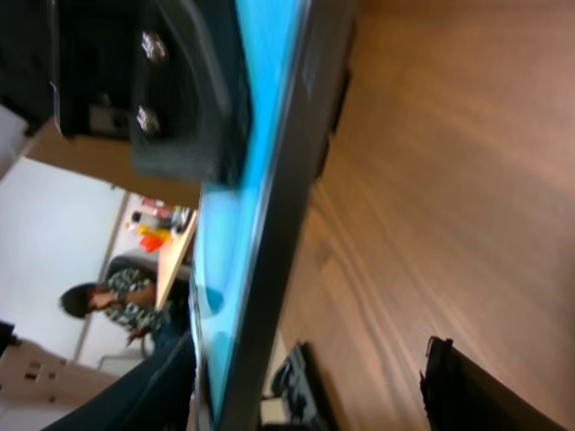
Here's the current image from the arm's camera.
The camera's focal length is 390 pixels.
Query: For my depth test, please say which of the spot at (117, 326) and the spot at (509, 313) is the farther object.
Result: the spot at (117, 326)
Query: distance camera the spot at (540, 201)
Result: about 0.30 m
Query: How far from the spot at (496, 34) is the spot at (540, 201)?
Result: about 0.20 m
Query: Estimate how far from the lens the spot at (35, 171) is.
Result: about 2.20 m
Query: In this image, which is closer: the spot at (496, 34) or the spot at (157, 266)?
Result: the spot at (496, 34)
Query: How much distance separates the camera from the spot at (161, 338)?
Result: about 2.38 m
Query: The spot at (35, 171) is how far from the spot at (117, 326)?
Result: about 1.12 m
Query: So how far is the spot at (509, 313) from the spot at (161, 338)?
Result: about 2.37 m
